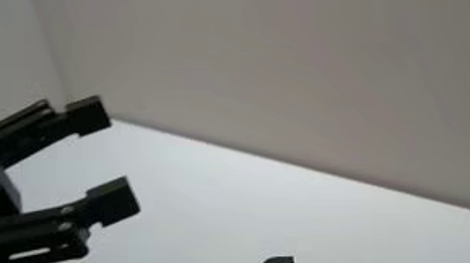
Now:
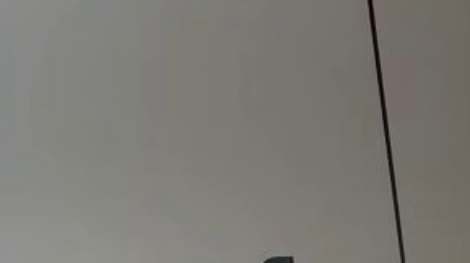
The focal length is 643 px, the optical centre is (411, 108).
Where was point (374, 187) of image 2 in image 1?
out of view
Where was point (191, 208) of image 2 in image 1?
[469, 127]
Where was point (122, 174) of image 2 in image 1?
[404, 79]
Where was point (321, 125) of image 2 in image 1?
out of view
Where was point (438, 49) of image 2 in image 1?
out of view
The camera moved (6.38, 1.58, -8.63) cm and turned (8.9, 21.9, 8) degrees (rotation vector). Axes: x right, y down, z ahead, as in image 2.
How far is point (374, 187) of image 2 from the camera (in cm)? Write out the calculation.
Match in image 1: out of view, so can't triangulate
Estimated depth ≈ 62.2 cm
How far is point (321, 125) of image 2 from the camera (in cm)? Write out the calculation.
Match in image 1: out of view, so can't triangulate
Estimated depth ≈ 61.0 cm
